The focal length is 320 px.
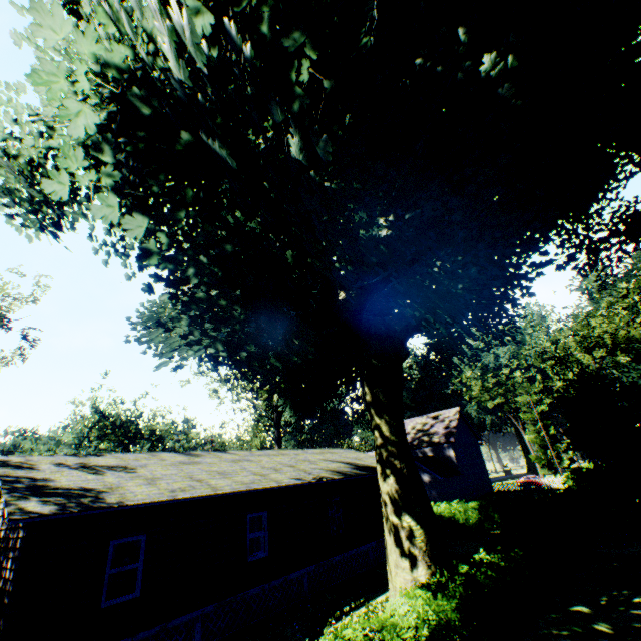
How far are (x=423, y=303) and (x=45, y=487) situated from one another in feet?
42.2

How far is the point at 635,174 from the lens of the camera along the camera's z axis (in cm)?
1487

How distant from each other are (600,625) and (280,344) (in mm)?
11005

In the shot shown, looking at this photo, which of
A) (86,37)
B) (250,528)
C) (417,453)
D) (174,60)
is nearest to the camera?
(174,60)

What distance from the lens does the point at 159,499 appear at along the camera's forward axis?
10.0m

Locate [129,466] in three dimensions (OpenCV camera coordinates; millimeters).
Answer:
(-7855, 6000, 13195)

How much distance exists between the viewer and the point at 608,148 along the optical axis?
37.1 feet

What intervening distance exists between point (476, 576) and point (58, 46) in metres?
14.8

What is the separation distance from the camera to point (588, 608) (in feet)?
29.6

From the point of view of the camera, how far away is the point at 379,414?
1225 centimetres

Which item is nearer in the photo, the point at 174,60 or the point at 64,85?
the point at 174,60

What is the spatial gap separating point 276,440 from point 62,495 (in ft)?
76.6

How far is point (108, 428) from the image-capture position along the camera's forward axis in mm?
48156

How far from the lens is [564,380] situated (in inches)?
834

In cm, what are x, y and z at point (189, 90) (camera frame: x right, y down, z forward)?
(-228, -401, 559)

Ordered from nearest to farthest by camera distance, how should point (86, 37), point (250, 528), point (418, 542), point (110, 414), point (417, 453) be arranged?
point (86, 37) < point (418, 542) < point (250, 528) < point (417, 453) < point (110, 414)

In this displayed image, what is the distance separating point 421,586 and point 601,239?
59.1ft

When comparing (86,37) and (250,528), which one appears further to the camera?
(250,528)

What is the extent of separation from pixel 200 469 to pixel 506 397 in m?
78.2

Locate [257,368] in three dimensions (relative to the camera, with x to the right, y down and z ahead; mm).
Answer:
(-1762, 1339, 9023)

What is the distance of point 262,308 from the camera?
26.5 feet

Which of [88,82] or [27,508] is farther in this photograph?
[27,508]

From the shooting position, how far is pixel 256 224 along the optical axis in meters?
11.6
